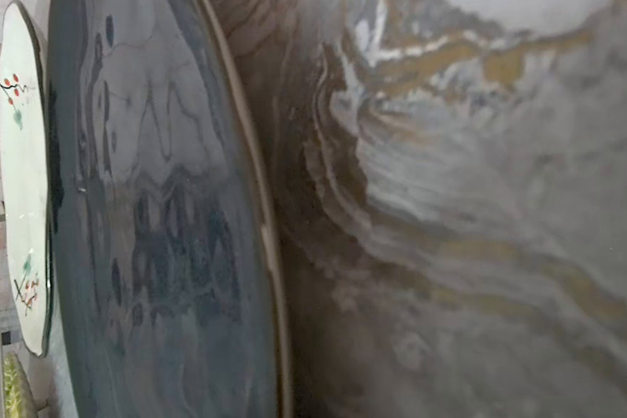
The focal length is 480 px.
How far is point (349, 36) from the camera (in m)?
0.08
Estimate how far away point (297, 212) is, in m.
0.10
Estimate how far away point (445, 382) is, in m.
0.07
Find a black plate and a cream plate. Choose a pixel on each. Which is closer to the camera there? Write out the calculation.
Black plate: at (165, 246), depth ≈ 13.0 cm
Cream plate: at (21, 85), depth ≈ 28.9 cm
Depths: 13.0 < 28.9
Closer to the camera: black plate
